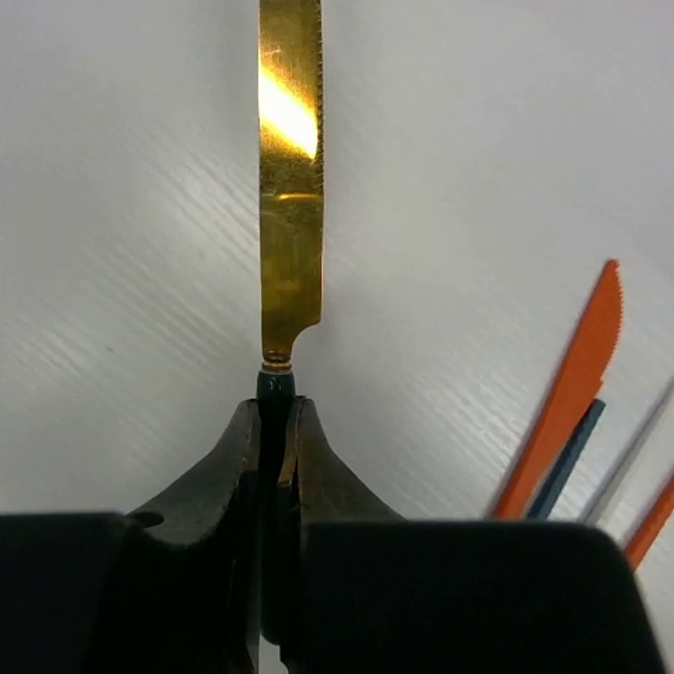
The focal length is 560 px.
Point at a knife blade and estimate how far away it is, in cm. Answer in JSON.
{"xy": [289, 77], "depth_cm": 12.5}
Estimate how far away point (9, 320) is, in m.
0.166
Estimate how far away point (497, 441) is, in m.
0.171
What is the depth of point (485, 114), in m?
0.167
